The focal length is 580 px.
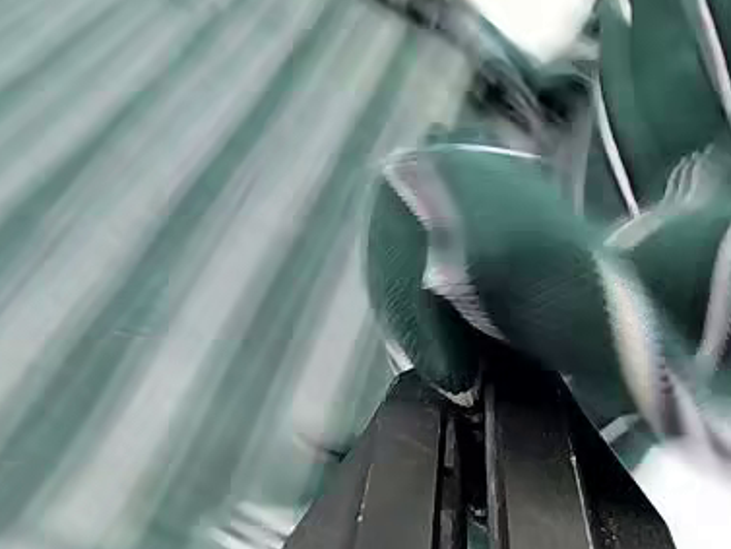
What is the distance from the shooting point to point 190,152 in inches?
10.15

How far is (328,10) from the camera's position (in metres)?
0.325

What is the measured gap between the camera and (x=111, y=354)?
0.661ft

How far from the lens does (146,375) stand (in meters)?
0.198

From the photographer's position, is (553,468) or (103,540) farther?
(103,540)

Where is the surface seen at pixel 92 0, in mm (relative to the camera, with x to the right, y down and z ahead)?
(-122, -122, 300)

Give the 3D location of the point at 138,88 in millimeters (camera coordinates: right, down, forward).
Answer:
(-94, -77, 274)

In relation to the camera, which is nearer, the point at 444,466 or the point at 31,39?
the point at 444,466

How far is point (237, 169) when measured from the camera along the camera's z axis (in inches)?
10.11

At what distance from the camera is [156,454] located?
0.603 feet

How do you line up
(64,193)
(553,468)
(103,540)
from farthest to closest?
(64,193), (103,540), (553,468)

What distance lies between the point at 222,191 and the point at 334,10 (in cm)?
13.5

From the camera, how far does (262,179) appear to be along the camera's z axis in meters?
0.256

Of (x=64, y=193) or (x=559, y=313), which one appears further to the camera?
(x=64, y=193)

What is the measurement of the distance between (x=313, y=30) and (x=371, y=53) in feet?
0.101

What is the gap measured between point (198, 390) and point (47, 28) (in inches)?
7.30

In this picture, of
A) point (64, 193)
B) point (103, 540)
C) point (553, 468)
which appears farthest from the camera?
point (64, 193)

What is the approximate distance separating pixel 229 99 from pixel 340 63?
0.060 metres

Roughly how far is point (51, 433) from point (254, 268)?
0.278 ft

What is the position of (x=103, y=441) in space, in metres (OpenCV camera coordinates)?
(-0.079, 0.051, 0.185)

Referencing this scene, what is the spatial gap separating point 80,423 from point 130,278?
0.179 ft

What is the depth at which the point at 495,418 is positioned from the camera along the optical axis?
6.5 cm

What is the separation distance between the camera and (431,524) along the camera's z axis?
0.188 ft
